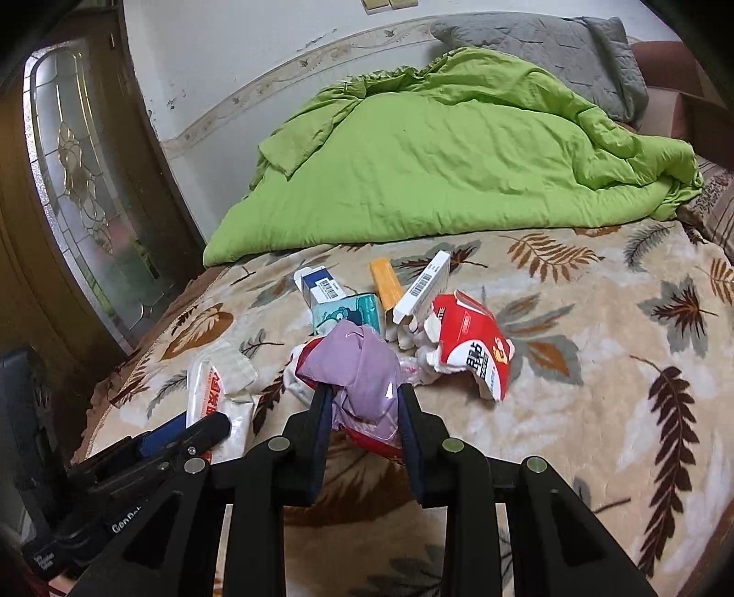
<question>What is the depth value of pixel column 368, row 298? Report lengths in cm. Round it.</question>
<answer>Maybe 28 cm.</answer>
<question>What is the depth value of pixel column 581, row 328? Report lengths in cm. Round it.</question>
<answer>Maybe 22 cm.</answer>
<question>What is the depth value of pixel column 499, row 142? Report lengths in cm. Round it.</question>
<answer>Maybe 45 cm.</answer>
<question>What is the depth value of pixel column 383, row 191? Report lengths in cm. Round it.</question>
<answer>Maybe 50 cm.</answer>
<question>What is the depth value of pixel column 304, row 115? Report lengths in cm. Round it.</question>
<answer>Maybe 59 cm.</answer>
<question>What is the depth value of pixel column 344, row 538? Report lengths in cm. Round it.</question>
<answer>Maybe 14 cm.</answer>
